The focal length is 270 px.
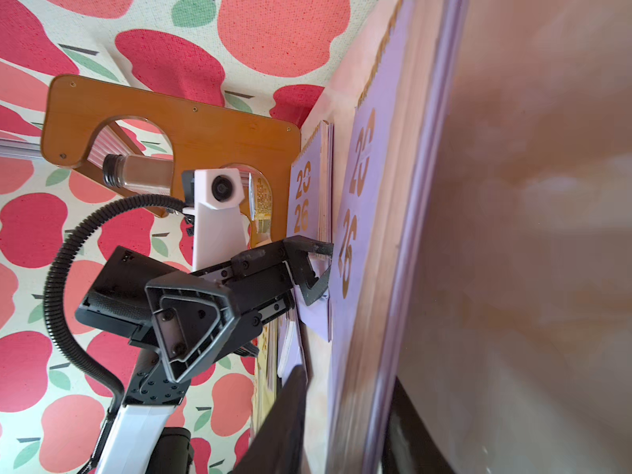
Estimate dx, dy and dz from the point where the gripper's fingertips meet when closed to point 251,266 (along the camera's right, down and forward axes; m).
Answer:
(-0.057, -0.028, 0.112)

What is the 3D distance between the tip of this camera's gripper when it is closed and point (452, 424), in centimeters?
6.0

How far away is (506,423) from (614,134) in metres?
0.092

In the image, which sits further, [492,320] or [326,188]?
[326,188]

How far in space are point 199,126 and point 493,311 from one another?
0.409 metres

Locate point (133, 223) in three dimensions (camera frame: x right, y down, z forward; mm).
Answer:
(-545, -40, 851)

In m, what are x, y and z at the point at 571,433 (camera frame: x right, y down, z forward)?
(0.074, 0.053, 0.072)

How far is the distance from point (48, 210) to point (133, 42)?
0.690m

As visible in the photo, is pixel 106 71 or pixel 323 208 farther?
pixel 106 71

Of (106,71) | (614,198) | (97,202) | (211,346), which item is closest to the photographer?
(614,198)

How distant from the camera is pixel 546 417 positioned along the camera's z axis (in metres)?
0.078

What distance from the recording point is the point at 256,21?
284 mm

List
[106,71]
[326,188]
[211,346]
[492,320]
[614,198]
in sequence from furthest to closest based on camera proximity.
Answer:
[106,71], [326,188], [211,346], [492,320], [614,198]

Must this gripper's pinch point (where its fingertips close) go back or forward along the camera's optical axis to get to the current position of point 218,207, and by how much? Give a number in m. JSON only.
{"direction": "forward", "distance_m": 0.110}

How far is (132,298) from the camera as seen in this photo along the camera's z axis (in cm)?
21.1

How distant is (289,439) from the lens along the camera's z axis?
75 millimetres

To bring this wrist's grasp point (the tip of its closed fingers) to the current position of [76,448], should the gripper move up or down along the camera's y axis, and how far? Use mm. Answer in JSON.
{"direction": "down", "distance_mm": 494}

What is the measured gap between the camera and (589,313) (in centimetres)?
6.9

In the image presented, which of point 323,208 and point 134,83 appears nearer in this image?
point 323,208

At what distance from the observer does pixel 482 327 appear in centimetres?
10.1

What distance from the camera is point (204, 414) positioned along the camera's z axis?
2.967 ft

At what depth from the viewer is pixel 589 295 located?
69mm

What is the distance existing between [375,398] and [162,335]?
5.35 inches

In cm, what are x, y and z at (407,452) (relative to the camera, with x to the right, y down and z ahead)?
(2.2, 4.8, 6.3)

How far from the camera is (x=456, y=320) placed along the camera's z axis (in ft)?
0.373

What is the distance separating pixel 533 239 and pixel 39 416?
1.145 meters

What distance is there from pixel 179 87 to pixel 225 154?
14.1 cm
